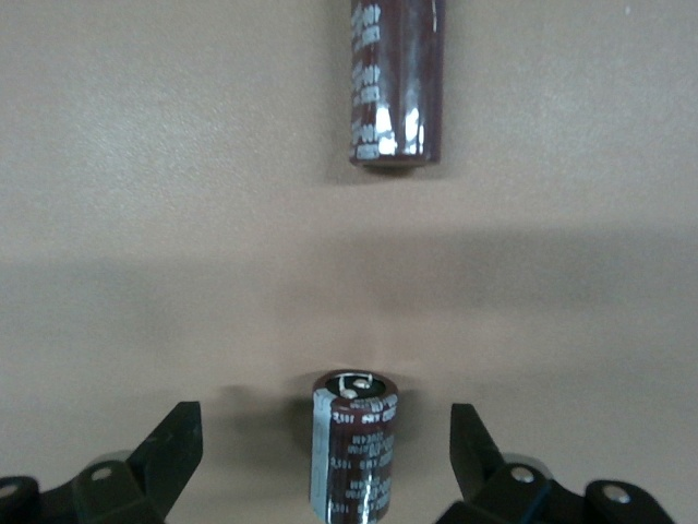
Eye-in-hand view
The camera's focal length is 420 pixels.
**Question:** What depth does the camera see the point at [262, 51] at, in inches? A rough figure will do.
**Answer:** 6in.

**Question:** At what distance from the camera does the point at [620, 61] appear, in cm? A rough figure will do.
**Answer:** 15cm.

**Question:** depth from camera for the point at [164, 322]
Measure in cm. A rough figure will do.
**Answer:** 16cm.

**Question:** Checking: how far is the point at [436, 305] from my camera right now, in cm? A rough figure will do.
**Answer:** 16cm.

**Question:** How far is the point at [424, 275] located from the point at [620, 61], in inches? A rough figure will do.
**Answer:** 4in.

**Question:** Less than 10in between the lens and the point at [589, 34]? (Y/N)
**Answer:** Y.

